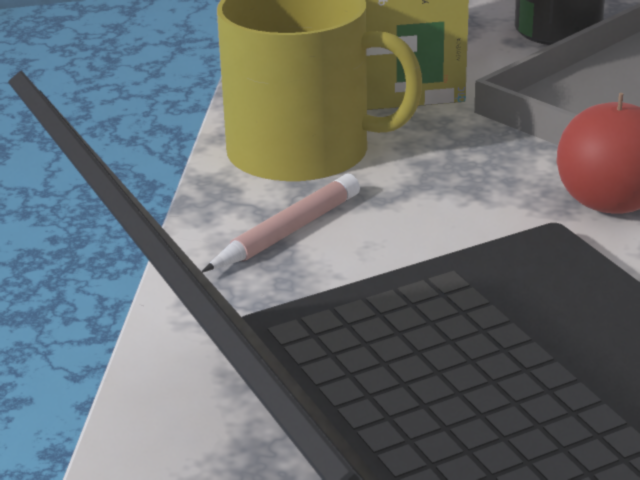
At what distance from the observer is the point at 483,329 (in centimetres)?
70.7

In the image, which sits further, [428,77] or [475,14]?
[475,14]

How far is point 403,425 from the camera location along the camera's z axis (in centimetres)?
64.2

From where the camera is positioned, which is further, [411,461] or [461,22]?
[461,22]

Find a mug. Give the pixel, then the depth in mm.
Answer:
[303, 86], 839 mm

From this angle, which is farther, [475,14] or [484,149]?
[475,14]

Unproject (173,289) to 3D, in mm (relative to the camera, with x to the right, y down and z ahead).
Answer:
(-48, 16, 461)

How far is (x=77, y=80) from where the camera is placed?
314.7 cm

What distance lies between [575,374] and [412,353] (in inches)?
3.14

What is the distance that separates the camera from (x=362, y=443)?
2.078ft

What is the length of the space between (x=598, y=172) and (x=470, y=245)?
0.083m

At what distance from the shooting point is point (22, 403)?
84.02 inches

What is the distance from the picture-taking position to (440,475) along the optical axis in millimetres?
613

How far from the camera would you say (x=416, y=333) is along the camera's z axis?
705mm

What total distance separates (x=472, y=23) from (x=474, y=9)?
0.095 feet

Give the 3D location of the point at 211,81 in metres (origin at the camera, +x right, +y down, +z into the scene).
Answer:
(-0.242, -0.354, 3.124)

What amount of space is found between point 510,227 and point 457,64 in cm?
17.2

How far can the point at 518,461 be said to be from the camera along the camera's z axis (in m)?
0.618
